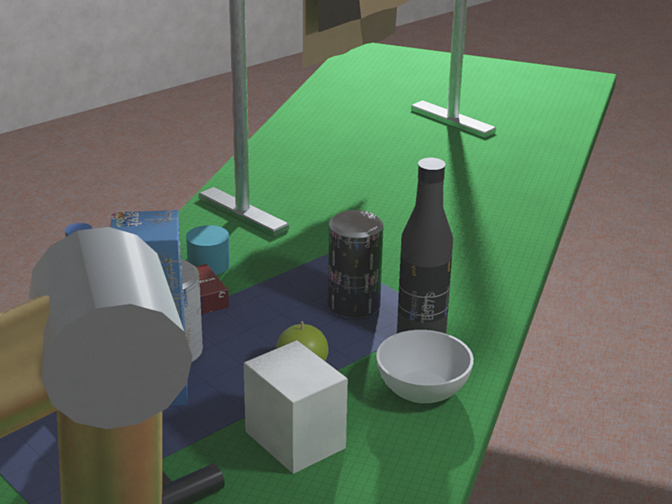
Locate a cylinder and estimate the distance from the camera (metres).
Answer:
(208, 248), 1.528 metres

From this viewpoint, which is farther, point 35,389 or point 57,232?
point 57,232

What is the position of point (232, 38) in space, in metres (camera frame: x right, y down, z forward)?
(-0.137, -0.281, 1.558)

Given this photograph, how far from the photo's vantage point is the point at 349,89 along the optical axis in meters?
2.12

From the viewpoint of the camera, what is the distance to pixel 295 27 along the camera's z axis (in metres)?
4.55

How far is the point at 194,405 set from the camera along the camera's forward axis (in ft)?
4.28

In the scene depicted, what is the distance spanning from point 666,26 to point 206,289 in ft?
12.90

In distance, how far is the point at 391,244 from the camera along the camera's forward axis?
1628mm

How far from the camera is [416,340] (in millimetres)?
1364

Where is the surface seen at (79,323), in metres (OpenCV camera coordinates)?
(-0.155, 0.043, 0.717)

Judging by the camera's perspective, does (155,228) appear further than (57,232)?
No

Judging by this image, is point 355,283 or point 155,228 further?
point 355,283

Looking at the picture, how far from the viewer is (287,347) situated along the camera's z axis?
1247mm

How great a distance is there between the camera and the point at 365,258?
1.42 meters

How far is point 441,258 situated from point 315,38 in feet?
1.61

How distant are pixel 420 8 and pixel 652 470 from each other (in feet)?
9.49

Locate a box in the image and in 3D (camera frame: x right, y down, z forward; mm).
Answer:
[295,405], at (-40, 152, 1168)

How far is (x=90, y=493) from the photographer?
31.75 inches

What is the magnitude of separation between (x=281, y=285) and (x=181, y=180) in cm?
215.7
